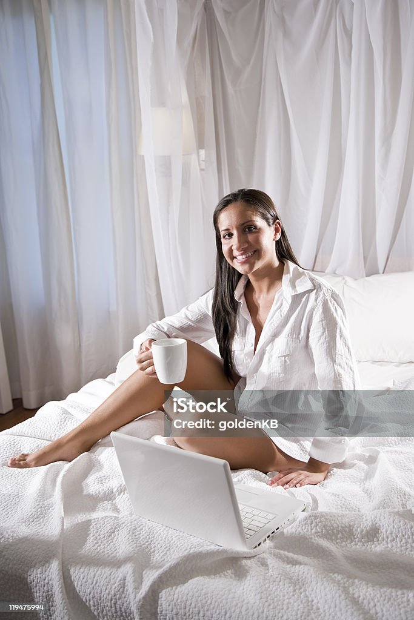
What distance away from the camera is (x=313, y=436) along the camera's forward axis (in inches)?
61.0

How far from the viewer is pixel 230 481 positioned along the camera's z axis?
1.02 m

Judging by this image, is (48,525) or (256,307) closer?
(48,525)

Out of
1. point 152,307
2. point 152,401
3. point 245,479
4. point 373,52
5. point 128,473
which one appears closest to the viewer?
point 128,473

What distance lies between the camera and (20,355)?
10.5ft

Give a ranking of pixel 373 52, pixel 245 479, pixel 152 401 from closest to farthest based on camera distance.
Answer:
pixel 245 479, pixel 152 401, pixel 373 52

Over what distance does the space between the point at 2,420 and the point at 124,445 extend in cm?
218

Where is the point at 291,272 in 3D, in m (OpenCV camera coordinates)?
(0.24, -0.11, 1.64)

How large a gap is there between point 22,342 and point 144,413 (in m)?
1.65

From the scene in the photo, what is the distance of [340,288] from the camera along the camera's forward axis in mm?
2443

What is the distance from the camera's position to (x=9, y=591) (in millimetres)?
1136

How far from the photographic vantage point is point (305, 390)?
160 centimetres

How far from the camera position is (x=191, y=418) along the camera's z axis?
5.07ft

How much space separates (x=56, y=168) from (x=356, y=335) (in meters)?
1.77

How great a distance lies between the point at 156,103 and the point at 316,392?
1.67 meters

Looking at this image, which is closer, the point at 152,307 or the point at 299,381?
the point at 299,381

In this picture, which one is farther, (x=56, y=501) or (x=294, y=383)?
(x=294, y=383)

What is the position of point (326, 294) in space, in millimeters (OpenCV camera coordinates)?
(322, -42, 1552)

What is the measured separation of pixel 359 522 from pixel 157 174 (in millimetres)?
1951

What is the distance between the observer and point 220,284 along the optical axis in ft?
5.92

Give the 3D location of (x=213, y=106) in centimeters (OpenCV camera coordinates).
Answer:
(3, -98, 277)

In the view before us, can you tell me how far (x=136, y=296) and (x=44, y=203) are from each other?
2.30 feet

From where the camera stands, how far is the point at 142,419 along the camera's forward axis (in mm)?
1757
